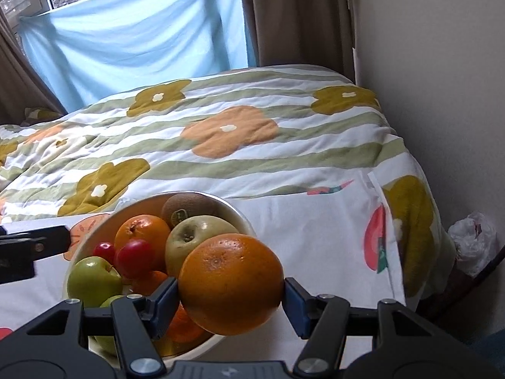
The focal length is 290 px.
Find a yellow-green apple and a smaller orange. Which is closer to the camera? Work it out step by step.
Yellow-green apple: pixel (194, 233), depth ≈ 22.8 cm
Smaller orange: pixel (142, 231), depth ≈ 25.6 cm
Comparison: 22.8 < 25.6
Answer: yellow-green apple
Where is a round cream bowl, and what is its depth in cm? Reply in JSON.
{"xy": [244, 219], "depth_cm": 26.5}
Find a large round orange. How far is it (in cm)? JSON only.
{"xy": [230, 284], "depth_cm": 11.5}
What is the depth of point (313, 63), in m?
1.210
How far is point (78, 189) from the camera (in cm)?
78.1
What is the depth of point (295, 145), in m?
0.705
